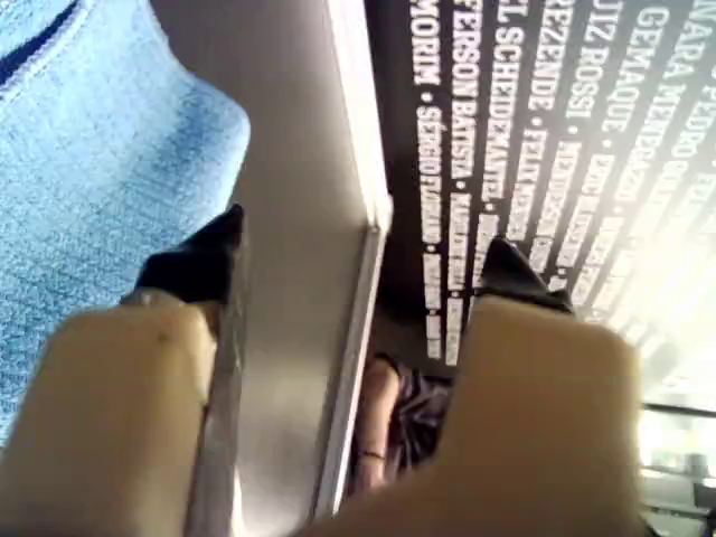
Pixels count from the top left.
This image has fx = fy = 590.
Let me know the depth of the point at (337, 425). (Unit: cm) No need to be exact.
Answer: Roughly 60 cm.
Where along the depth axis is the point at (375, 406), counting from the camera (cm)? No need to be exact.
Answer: 101 cm.
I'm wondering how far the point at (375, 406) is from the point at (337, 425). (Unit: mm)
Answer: About 422 mm.
